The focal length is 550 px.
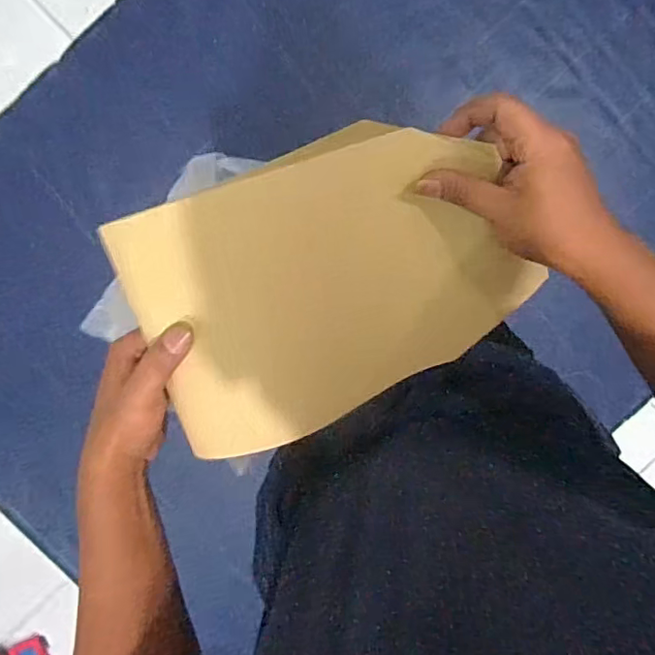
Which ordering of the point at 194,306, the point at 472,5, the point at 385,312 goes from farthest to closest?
the point at 472,5, the point at 385,312, the point at 194,306

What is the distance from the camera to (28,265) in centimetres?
136.9

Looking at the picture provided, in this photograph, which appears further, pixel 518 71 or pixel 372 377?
pixel 518 71

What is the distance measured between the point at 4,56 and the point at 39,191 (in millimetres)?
317

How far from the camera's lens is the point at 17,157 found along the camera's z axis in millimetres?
1320

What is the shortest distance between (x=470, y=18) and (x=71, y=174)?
39.01 inches

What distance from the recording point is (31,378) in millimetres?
1427

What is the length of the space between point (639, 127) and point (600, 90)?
0.126m

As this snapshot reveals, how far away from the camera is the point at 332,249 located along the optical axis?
395 millimetres

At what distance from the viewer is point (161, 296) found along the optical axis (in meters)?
0.378

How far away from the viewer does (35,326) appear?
4.656 ft

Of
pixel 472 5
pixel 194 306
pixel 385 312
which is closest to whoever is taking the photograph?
pixel 194 306

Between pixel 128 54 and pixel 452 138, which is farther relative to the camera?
pixel 128 54

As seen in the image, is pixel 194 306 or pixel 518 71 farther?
pixel 518 71

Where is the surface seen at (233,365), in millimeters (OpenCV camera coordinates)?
(-64, 26, 381)

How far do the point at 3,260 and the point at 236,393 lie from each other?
4.057 ft

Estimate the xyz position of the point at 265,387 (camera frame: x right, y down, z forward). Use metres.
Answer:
(-0.044, 0.042, 0.392)

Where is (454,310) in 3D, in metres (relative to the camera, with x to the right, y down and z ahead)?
(0.098, -0.013, 0.425)

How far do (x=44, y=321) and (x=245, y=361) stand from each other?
4.066ft

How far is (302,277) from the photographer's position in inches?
15.47

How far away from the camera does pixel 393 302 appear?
418 mm

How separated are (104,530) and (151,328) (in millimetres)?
143

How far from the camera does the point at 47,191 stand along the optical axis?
1.347 meters
